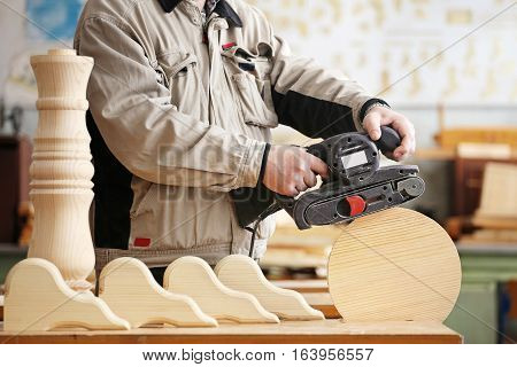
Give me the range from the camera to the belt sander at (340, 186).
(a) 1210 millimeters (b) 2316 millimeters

b

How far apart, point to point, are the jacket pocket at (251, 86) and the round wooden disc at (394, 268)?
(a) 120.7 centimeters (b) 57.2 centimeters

b

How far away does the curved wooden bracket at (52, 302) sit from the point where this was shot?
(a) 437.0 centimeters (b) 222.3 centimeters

b

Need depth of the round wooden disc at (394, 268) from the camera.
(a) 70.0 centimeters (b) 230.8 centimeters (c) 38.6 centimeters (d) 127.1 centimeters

b

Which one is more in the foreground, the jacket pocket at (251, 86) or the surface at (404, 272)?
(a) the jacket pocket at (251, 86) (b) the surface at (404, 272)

b

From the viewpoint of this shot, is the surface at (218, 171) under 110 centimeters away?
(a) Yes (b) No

b

